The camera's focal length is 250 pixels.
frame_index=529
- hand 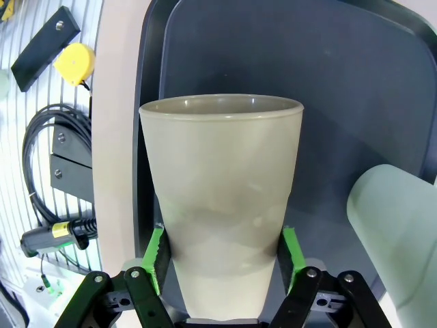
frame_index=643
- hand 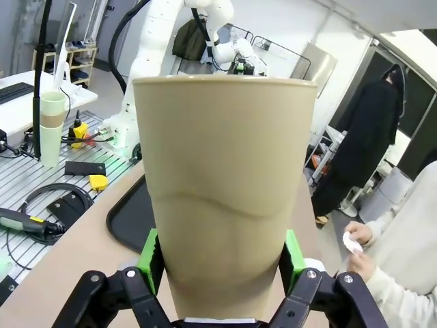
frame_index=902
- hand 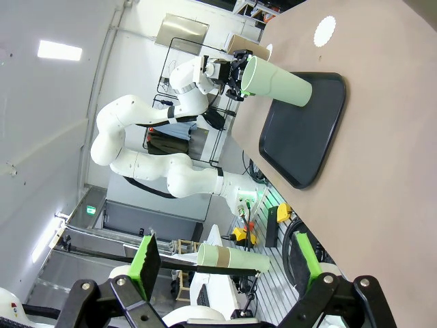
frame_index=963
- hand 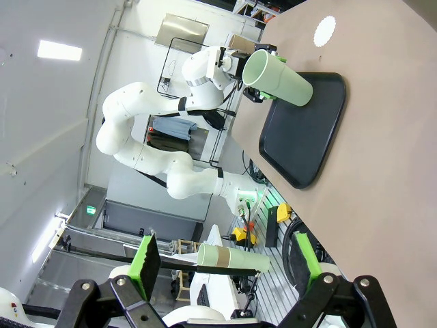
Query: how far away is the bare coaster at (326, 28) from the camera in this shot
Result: Its depth is about 52.5 cm.
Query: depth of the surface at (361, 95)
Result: The surface at (361, 95) sits about 38.7 cm away.
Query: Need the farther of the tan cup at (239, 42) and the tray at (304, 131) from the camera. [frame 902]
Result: The tan cup.
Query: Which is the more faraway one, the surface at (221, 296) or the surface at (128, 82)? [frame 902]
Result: The surface at (128, 82), by depth.
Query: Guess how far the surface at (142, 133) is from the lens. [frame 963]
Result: Around 419.8 cm.
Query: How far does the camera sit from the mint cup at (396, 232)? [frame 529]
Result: Roughly 11.2 cm from the viewpoint.
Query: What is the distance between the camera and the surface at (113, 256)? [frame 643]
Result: About 41.6 cm.
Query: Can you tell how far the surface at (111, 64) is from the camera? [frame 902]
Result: Approximately 377.7 cm.
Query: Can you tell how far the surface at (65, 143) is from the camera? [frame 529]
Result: 32.7 cm, roughly.
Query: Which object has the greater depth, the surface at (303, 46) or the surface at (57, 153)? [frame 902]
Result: The surface at (57, 153).
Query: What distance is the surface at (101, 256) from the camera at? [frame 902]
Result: It's about 60.3 cm away.
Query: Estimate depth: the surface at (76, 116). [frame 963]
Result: The camera is 345.8 cm from the surface at (76, 116).
